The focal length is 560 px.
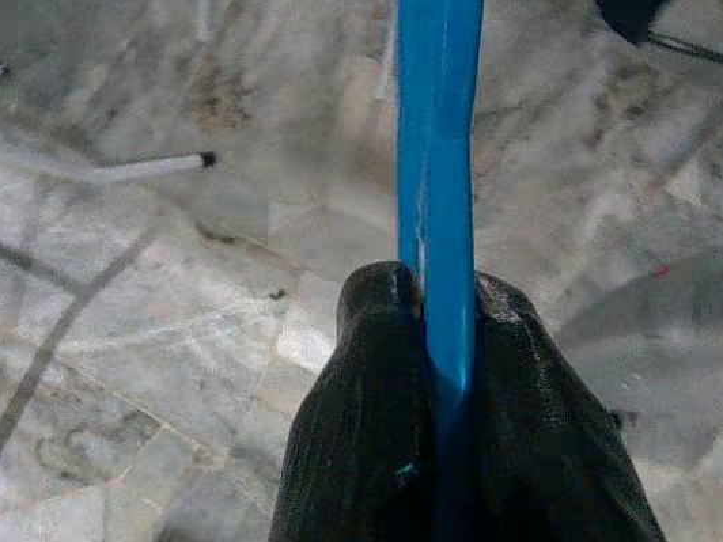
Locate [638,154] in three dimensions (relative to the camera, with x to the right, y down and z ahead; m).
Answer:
(0.535, -0.226, 1.026)

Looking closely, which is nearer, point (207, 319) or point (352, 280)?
point (352, 280)

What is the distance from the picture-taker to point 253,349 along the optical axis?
83.9 centimetres

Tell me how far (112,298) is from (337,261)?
0.357 metres

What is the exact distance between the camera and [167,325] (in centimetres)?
85.6

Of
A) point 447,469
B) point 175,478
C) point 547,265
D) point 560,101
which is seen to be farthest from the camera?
point 560,101

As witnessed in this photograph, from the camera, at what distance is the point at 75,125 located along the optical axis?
1032 millimetres

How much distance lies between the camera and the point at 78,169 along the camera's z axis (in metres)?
0.946

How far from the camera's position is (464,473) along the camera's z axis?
0.210 feet

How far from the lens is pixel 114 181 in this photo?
92.9 centimetres

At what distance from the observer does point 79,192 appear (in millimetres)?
963

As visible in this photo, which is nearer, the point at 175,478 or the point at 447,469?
the point at 447,469

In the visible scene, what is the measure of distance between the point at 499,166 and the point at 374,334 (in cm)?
99.4

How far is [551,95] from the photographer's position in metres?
1.097

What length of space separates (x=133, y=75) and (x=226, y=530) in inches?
33.85

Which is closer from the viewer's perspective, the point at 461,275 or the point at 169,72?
the point at 461,275

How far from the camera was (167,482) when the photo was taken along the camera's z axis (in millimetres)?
756

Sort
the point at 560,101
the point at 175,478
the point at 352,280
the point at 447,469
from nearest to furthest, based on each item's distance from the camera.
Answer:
the point at 447,469
the point at 352,280
the point at 175,478
the point at 560,101

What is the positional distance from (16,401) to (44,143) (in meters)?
0.474

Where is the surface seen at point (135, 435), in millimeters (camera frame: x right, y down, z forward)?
(-316, 230, 784)

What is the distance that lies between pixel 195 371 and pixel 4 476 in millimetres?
271

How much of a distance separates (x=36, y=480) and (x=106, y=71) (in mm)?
762

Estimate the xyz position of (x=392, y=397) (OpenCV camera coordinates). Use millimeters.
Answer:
(3, 14, 61)
